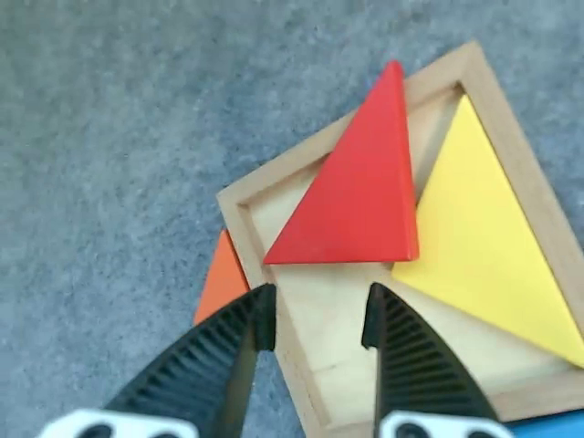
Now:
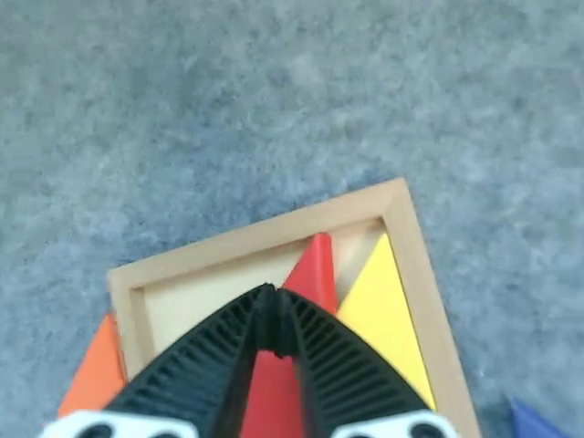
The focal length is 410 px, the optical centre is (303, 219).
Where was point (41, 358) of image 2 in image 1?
[171, 286]
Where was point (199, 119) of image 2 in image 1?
[275, 45]
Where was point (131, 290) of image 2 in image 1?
[239, 206]
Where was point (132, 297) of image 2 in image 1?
[240, 212]
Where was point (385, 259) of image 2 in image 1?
[469, 120]
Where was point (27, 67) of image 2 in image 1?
[120, 42]
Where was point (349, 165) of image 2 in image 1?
[422, 47]
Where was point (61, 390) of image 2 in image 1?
[192, 309]
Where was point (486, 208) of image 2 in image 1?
[564, 52]
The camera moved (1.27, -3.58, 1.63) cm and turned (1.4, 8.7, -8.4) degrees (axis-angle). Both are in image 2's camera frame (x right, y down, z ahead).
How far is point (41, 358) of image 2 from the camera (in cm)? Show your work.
Same point in image 1: (171, 286)
Lens distortion: small
Without the rotation = (171, 286) rotated by (-1.4, -8.7, 8.4) degrees = (88, 275)
Disparity in y = 275 - 358 = -83 px
Pixels from centre = 275 - 219 = 56 px
Depth = (focal length * move down - pixels from centre * move ahead) / disparity = (410 * (-3.58) - 56 * 1.63) / (-83) = (-1467.8 - 91.28) / (-83) = -1559.08 / (-83) = 18.8 cm
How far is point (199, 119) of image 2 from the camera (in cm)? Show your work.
Same point in image 1: (275, 45)
Lens distortion: small
Without the rotation = (275, 45) rotated by (-1.4, -8.7, 8.4) degrees = (238, 47)
Disparity in y = 47 - 119 = -72 px
Pixels from centre = 47 - 219 = -172 px
Depth = (focal length * move down - pixels from centre * move ahead) / disparity = (410 * (-3.58) - (-172) * 1.63) / (-72) = (-1467.8 - (-280.36)) / (-72) = -1187.44 / (-72) = 16.5 cm
